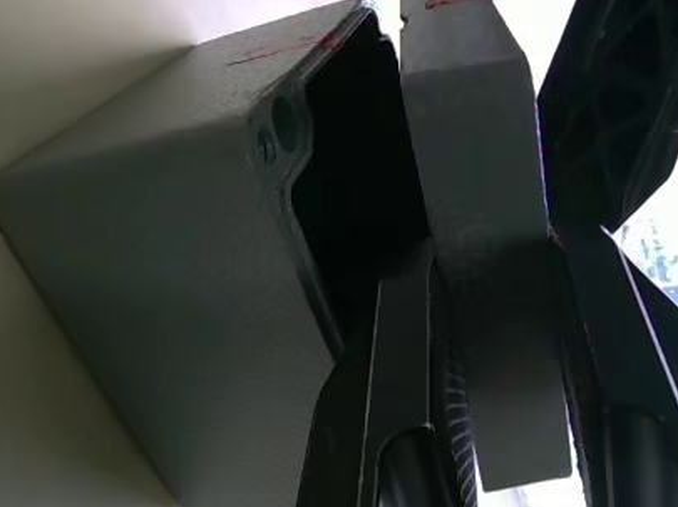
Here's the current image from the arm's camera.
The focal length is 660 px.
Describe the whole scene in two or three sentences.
A grey box with a textured surface stands open against a pale background, with its dark interior showing. Next to it is a flat grey panel, and black gripper parts reach in from the bottom and right. Bright light washes out parts of the background.
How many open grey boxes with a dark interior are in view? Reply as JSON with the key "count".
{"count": 1}
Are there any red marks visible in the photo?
Yes, there are red marks visible.
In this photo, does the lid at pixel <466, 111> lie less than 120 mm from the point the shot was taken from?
yes
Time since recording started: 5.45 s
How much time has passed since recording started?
5.45 s
